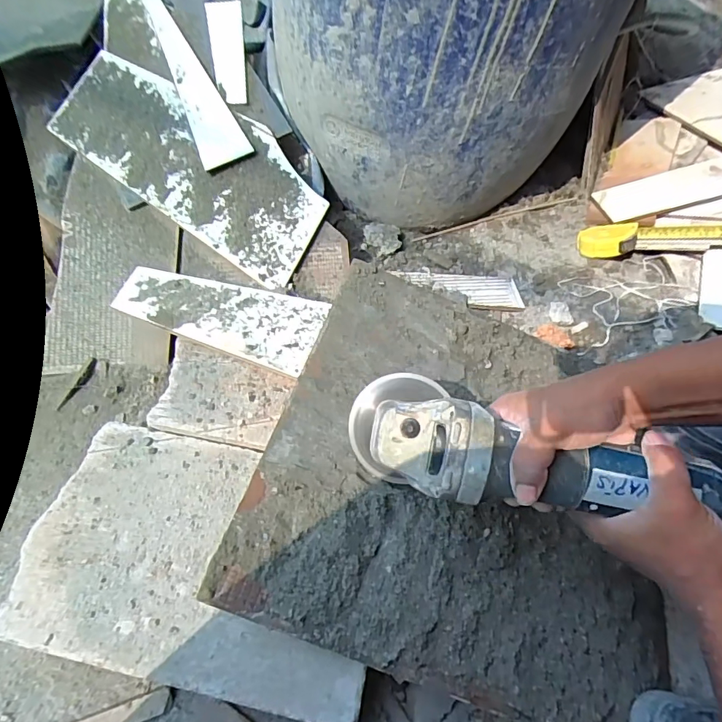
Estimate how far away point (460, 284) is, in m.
0.68
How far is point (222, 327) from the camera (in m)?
0.54
